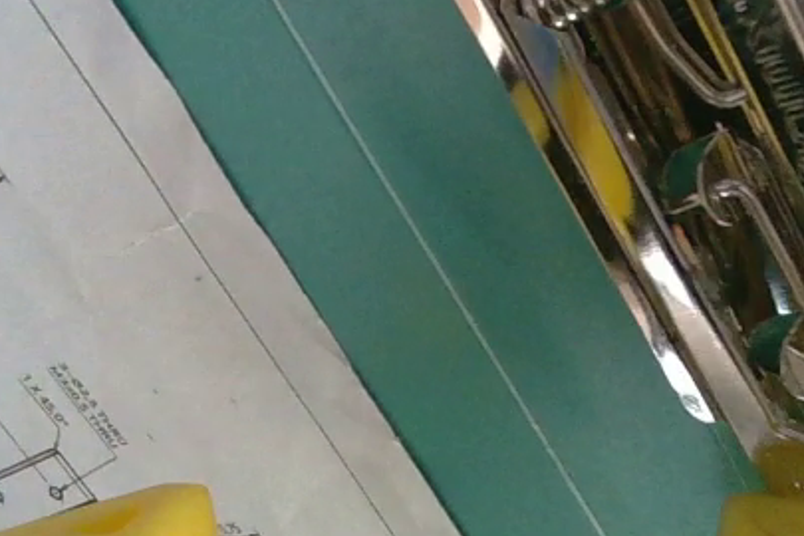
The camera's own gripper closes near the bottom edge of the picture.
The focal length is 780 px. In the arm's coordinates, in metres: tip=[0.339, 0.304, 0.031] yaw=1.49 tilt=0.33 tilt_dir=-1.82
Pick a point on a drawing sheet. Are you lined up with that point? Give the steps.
Drawing sheet: pixel (68, 324)
Where the gripper would land: (496, 466)
Offset right in the picture ~ -0.069 m
Offset up in the picture ~ 0.008 m
Picture right, in the arm's axes = (cos(yaw), sin(yaw)) = (cos(1.49), sin(1.49)) = (0.081, 0.997)
Picture up, in the arm's axes = (-sin(yaw), cos(yaw)) = (-0.997, 0.081)
Move = offset right * picture right + offset up * picture up = -0.069 * (0.081, 0.997) + 0.008 * (-0.997, 0.081) = (-0.014, -0.068) m
Goal = tip + move = (0.339, 0.304) + (-0.014, -0.068) = (0.325, 0.236) m
Length of the move = sqrt((-0.014)**2 + (-0.068)**2) = 0.069 m
Lined up (within 0.02 m)? 0.069 >= 0.02, so no
